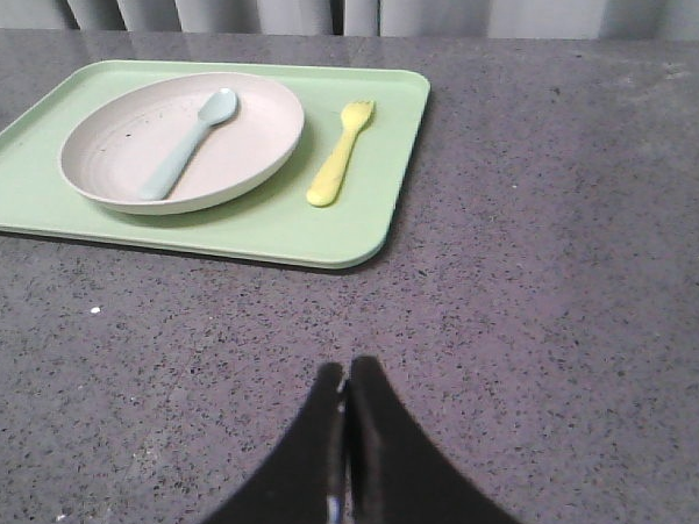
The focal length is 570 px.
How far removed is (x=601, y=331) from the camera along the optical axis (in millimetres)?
327

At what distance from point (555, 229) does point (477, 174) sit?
0.263 ft

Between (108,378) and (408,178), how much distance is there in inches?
10.00

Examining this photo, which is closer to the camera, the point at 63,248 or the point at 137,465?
the point at 137,465

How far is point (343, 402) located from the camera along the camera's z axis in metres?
0.094

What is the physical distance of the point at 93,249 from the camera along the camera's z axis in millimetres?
416

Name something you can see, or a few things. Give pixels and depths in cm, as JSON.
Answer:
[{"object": "pale blue spoon", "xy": [185, 143], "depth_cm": 48.3}, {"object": "small yellow plastic fork", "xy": [339, 152], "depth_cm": 46.6}]

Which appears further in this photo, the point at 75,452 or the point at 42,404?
the point at 42,404

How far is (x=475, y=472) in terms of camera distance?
0.275 metres

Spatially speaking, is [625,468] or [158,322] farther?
[158,322]

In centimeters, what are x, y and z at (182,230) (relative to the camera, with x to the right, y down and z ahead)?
(-12.3, -2.3, 42.0)

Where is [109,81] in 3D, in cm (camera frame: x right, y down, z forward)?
(-25.6, -19.3, 61.0)

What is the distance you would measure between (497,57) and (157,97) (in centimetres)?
33.7

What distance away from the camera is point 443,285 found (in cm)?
36.1

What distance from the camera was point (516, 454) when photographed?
0.917 ft

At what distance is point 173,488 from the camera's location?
282mm

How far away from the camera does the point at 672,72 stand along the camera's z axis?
529 mm

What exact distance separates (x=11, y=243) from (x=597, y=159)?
44.7 cm
